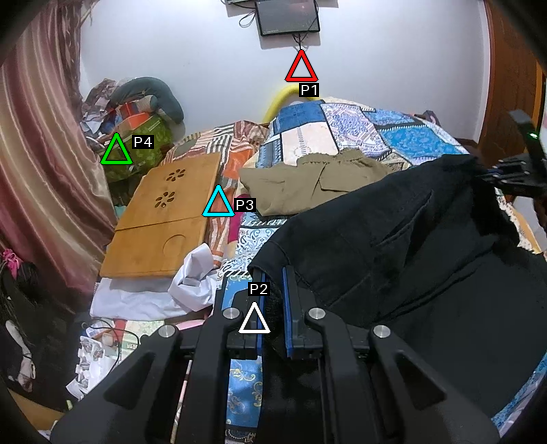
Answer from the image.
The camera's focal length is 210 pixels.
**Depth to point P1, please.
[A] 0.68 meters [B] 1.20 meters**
B

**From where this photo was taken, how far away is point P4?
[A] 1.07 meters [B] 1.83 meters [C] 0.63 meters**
A

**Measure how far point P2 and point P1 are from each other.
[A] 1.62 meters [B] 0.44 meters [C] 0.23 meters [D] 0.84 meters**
A

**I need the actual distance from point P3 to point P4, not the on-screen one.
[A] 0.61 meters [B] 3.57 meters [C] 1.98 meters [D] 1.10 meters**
D

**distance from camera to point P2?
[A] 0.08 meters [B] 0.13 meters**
A

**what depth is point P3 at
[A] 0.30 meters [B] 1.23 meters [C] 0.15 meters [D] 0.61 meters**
D

